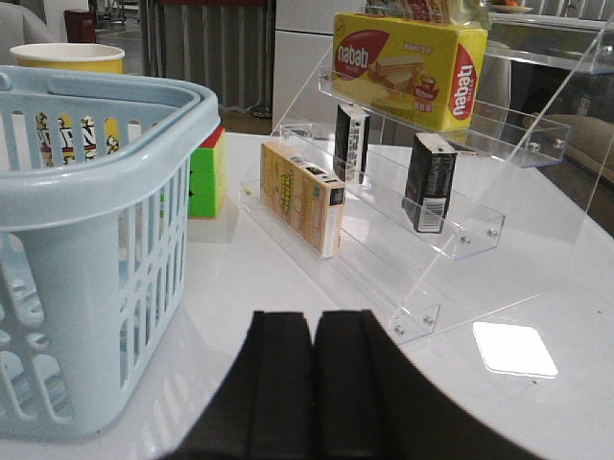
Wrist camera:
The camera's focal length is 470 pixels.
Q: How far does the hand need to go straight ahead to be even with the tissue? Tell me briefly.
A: Roughly 27.1cm.
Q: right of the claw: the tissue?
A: yes
